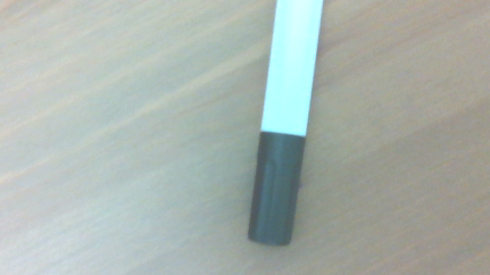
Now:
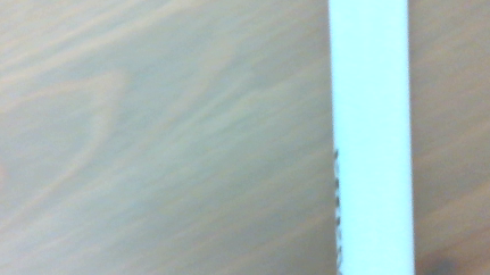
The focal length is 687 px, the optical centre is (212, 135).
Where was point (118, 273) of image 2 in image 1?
[102, 48]
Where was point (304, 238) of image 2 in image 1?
[223, 29]
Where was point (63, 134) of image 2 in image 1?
out of view
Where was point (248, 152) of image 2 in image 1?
out of view
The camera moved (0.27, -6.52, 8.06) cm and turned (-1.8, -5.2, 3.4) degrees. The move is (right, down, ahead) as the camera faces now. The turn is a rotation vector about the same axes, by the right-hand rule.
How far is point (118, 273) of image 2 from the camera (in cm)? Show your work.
Match in image 1: (102, 48)
Lens distortion: small
Corrected for the turn = (102, 48) rotated by (1.8, 5.2, -3.4) degrees = (159, 32)
Parallax in y = 32 − 273 = -241 px
Pixels from centre = 32 − 135 = -103 px
Depth = (focal length × move down − pixels from centre × move ahead) ÷ parallax = (687 × (-6.52) − (-103) × 8.06) ÷ (-241) = (-4479.24 − (-830.18)) ÷ (-241) = -3649.06 ÷ (-241) = 15.1 cm
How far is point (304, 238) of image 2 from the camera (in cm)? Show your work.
Match in image 1: (223, 29)
Lens distortion: small
Corrected for the turn = (223, 29) rotated by (1.8, 5.2, -3.4) degrees = (279, 4)
Parallax in y = 4 − 238 = -234 px
Pixels from centre = 4 − 135 = -131 px
Depth = (focal length × move down − pixels from centre × move ahead) ÷ parallax = (687 × (-6.52) − (-131) × 8.06) ÷ (-234) = (-4479.24 − (-1055.86)) ÷ (-234) = -3423.38 ÷ (-234) = 14.6 cm
